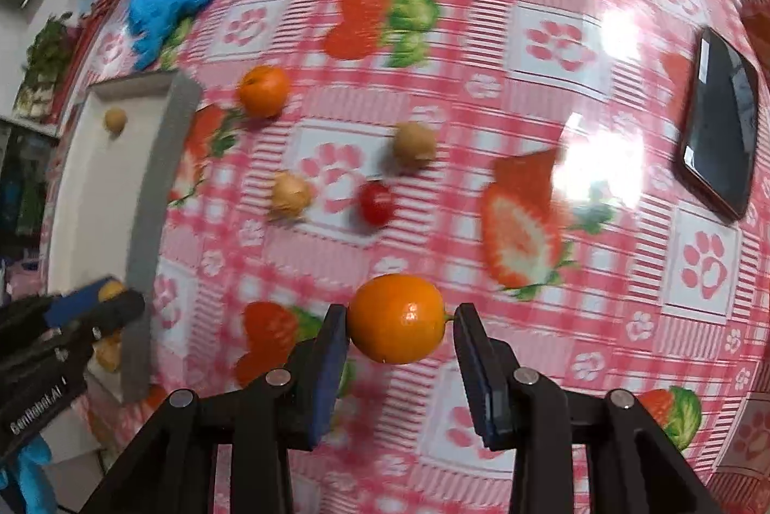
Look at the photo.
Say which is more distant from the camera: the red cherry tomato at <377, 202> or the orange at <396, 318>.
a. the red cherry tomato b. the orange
a.
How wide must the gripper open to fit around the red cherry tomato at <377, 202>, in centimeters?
2.0 centimeters
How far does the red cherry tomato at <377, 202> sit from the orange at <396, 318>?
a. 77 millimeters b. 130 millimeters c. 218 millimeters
a.
